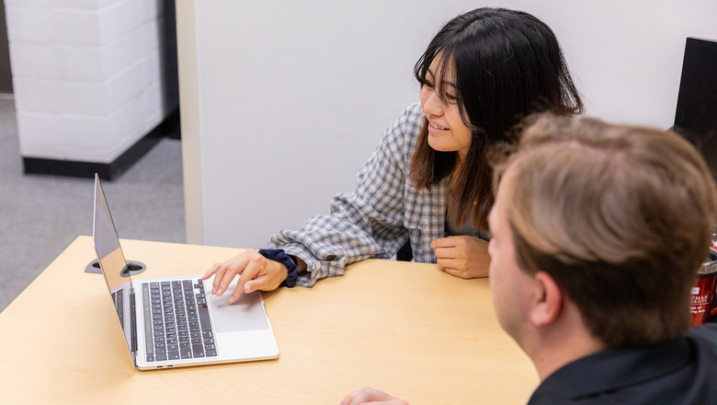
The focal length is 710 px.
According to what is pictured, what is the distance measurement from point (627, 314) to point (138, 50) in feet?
10.1

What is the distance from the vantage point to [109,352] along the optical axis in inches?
42.2

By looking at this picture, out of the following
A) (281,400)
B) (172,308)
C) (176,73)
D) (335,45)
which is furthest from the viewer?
(176,73)

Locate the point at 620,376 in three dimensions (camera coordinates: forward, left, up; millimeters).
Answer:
(621, -230, -152)

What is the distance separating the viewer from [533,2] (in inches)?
74.1

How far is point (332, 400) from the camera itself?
99cm

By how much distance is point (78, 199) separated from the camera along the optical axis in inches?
119

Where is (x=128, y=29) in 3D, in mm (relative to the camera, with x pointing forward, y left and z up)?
(3158, 1030, 771)

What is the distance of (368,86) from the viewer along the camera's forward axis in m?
2.03

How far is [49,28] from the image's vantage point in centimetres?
292

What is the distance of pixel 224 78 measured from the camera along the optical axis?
6.82 ft

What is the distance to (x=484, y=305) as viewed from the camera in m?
1.25

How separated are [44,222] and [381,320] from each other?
6.84ft

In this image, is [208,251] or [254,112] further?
[254,112]

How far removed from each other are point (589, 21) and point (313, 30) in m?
0.75

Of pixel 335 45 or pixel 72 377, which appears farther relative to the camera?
pixel 335 45

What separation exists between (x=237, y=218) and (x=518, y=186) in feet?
5.61

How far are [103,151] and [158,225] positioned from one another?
0.52m

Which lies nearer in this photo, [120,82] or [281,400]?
[281,400]

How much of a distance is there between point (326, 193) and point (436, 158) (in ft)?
2.64

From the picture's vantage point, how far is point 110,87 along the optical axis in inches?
120

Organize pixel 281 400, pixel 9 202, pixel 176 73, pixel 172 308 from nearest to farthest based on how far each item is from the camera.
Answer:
pixel 281 400 → pixel 172 308 → pixel 9 202 → pixel 176 73

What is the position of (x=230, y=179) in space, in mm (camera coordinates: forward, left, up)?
(2203, 400, 70)
